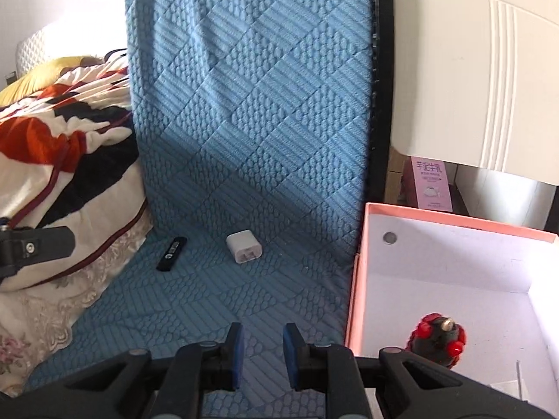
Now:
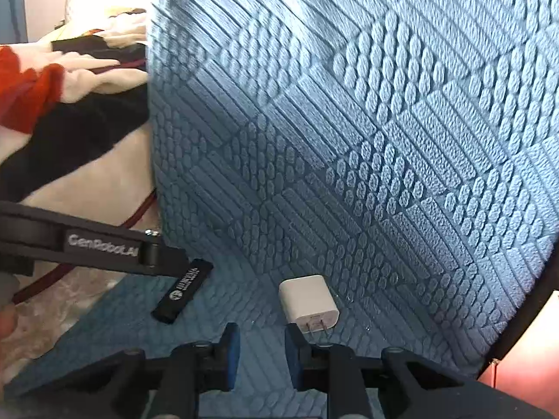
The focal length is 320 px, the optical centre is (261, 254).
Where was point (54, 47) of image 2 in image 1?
[55, 113]
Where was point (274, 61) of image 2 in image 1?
[204, 121]
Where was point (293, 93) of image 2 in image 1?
[215, 135]
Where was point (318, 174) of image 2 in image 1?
[235, 173]
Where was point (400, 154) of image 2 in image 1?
[271, 156]
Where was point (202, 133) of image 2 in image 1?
[171, 162]
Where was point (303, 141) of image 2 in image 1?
[224, 158]
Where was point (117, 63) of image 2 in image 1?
[109, 123]
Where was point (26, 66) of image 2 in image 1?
[56, 132]
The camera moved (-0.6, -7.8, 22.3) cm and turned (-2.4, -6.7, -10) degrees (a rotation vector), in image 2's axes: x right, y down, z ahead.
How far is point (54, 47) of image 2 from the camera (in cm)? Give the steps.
Same point in image 1: (55, 113)
Lens distortion: too large to triangulate
Depth ≈ 30.5 cm
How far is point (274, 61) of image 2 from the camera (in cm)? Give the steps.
Same point in image 1: (204, 121)
Lens distortion: too large to triangulate
Depth ≈ 19.8 cm
